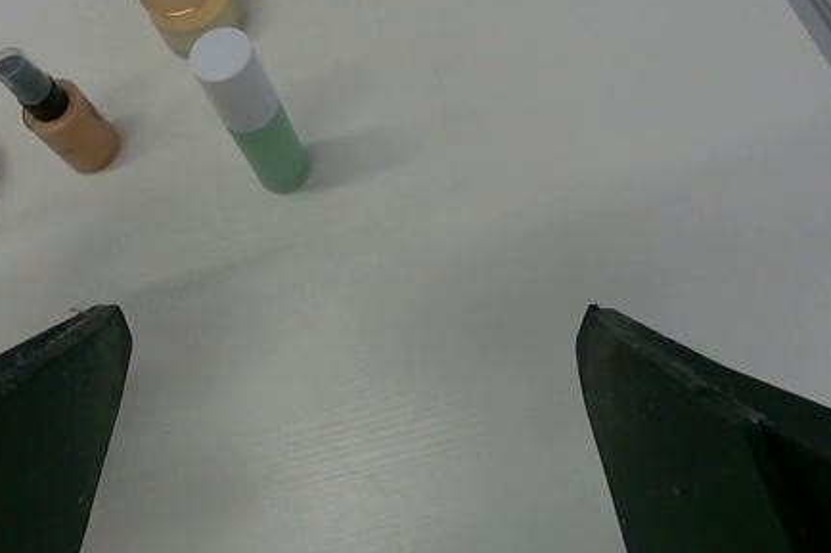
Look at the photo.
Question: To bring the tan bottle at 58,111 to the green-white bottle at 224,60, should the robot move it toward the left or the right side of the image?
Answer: Right.

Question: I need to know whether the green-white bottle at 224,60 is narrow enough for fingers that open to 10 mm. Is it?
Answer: No.

